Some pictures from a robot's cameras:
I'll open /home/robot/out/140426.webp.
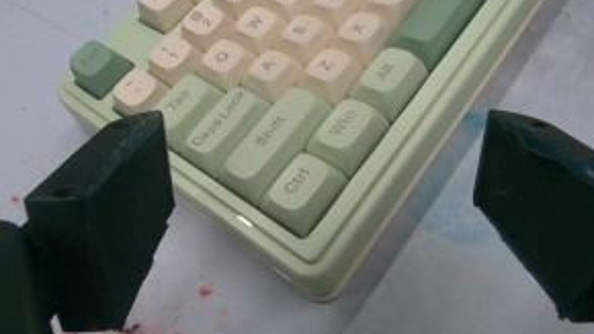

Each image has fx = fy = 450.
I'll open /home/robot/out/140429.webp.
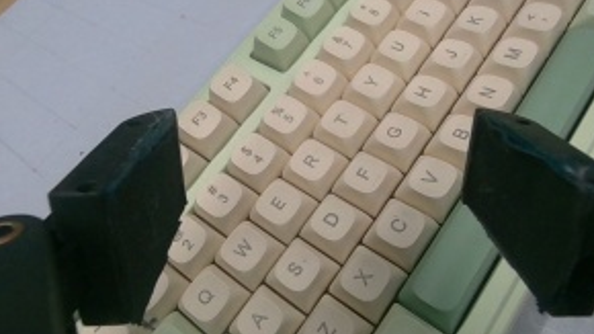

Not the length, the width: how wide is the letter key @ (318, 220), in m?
0.016 meters

